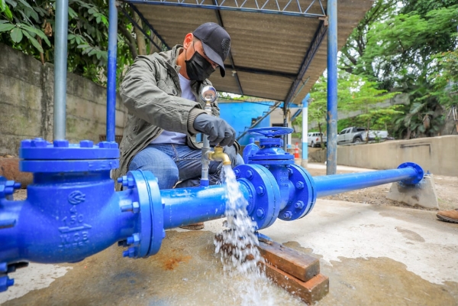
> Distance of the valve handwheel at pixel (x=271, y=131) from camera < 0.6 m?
No
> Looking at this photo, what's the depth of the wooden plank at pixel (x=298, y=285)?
I'd say 1.0 m.
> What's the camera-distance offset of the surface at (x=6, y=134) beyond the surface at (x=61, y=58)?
It's 0.5 m deeper.
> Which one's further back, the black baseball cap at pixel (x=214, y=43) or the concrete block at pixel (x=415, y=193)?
The concrete block is further.
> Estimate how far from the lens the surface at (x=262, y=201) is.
Estimated at 1.1 m.
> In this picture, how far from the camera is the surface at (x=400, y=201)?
I'd estimate 2.6 m.
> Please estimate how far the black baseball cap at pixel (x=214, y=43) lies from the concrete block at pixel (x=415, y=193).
Looks like 2.1 m.
